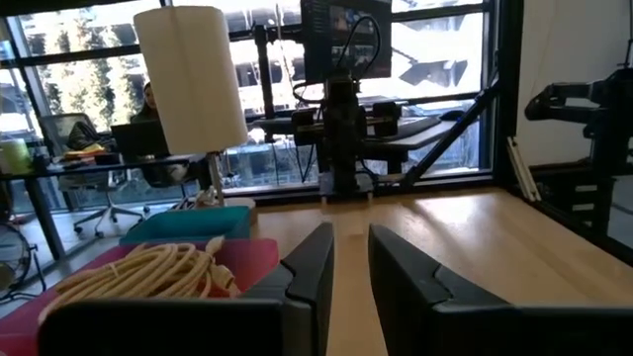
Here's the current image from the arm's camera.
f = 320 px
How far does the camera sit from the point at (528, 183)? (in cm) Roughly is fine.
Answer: 66 cm
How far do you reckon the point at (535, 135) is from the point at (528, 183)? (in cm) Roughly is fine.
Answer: 18 cm
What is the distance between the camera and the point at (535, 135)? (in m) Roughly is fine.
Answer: 0.76 m
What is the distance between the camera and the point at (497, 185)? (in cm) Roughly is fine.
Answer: 74 cm
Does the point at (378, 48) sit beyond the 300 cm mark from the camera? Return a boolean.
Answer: false
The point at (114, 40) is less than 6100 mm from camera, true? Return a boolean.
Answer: true
